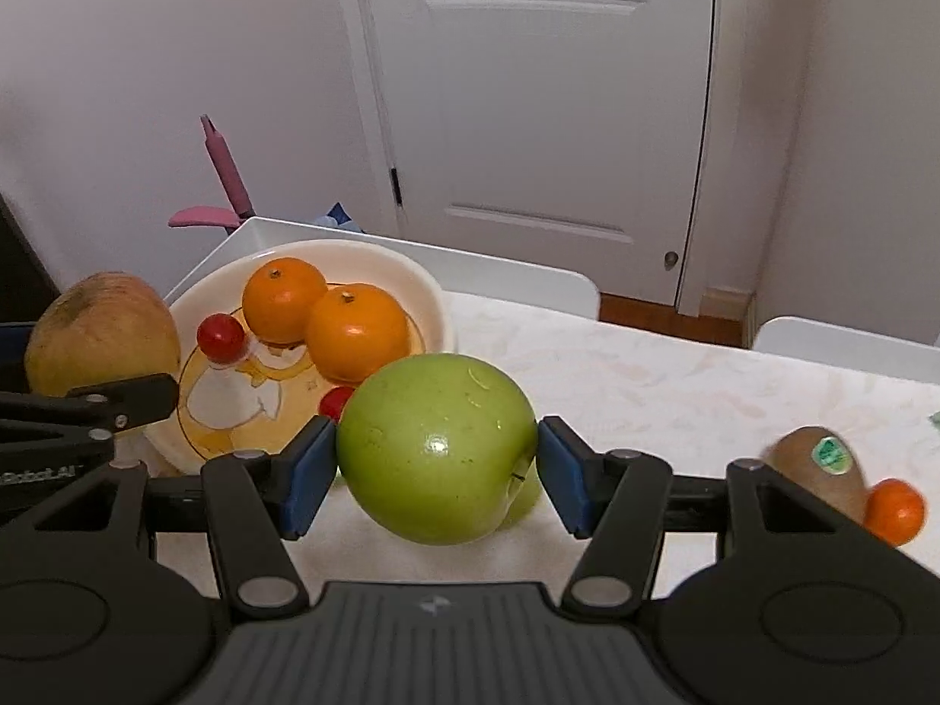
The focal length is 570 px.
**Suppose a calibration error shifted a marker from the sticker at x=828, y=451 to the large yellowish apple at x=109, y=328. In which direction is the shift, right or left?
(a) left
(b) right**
(a)

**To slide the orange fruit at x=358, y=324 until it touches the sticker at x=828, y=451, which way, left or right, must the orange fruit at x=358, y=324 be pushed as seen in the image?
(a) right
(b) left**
(a)

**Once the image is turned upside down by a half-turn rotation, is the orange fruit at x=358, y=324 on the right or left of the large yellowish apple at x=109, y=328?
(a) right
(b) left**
(b)

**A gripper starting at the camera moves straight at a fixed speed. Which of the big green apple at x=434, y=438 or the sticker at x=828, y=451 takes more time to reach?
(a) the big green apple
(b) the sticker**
(b)

